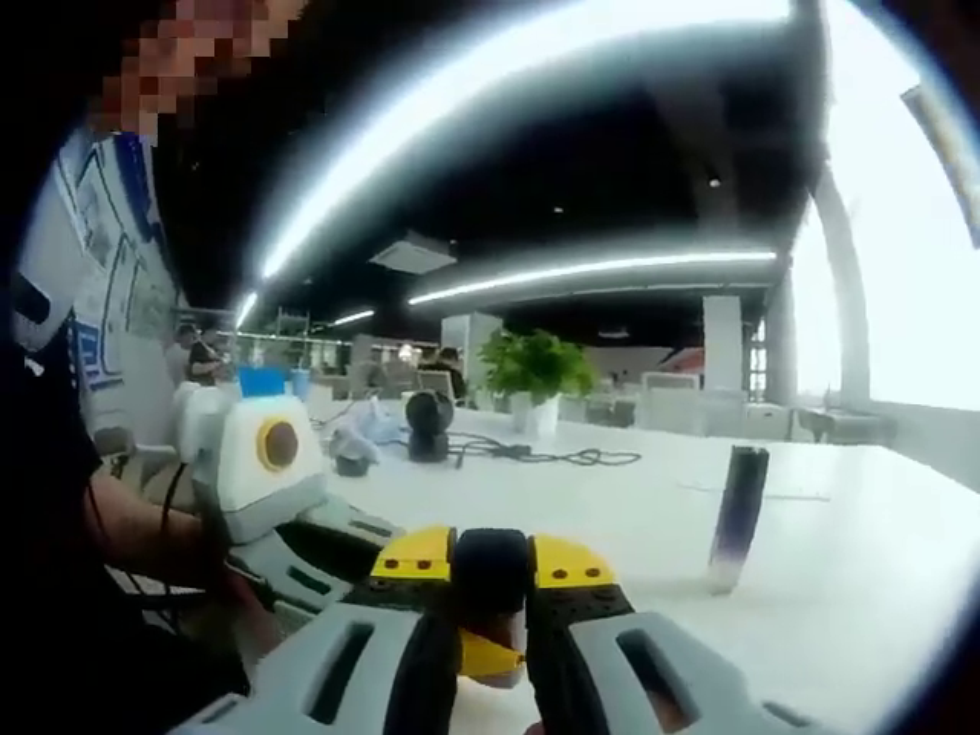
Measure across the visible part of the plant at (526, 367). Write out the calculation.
Actual size: about 30.4 cm
Endpoints: (488, 366), (592, 370)
Size in the image = sqrt((592 - 488)^2 + (370 - 366)^2) = 104 px
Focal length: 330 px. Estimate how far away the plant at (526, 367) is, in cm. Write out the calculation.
Distance from the camera = focal length * actual size / size in the image = 330 * 30.4 / 104 = 96.5 cm
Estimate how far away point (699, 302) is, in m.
4.45
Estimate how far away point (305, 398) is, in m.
1.21
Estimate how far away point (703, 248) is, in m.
3.12
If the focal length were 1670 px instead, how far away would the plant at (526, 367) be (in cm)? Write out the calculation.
Distance from the camera = focal length * actual size / size in the image = 1670 * 30.4 / 104 = 488.2 cm
